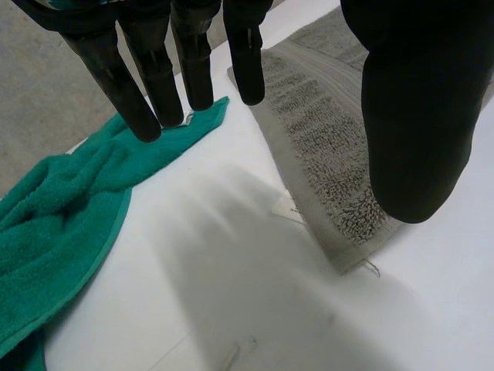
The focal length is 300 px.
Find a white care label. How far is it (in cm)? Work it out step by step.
Pixel: (285, 208)
Opposite edges: (278, 215), (296, 206)
Size in the image = √((296 − 278)² + (215 − 206)²) = 20 px
Physical size ≈ 1.4 cm
Depth = focal length × physical size / size in the image = 300 × 1.4 / 20 = 21.0 cm
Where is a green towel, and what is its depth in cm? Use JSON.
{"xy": [62, 216], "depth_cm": 30.9}
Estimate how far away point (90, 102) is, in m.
0.576
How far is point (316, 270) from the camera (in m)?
0.176
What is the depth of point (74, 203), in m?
0.310
